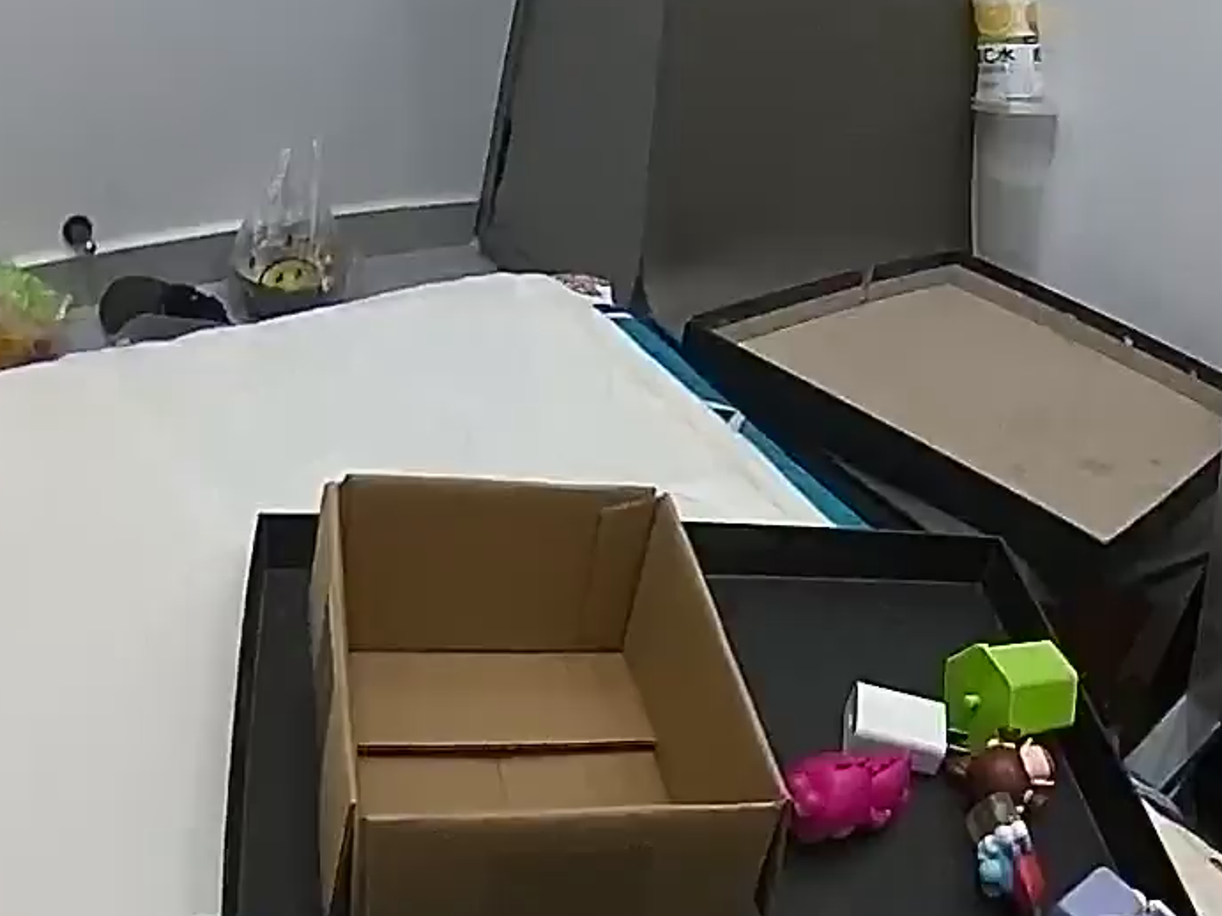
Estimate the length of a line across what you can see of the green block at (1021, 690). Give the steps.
Actual span ≈ 6.9 cm
Edge pixels: (944, 700), (1076, 684)
Span in pixels = √((1076 - 944)² + (700 - 684)²) = 133 px
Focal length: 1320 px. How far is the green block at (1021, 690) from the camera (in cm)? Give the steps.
Distance from the camera = focal length · actual span / span in pixels = 1320 · 6.9 / 133 = 68.5 cm
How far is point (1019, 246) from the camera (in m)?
1.28
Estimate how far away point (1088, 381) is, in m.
1.12
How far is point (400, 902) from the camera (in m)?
0.46
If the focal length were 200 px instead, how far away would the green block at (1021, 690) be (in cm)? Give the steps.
Distance from the camera = focal length · actual span / span in pixels = 200 · 6.9 / 133 = 10.4 cm
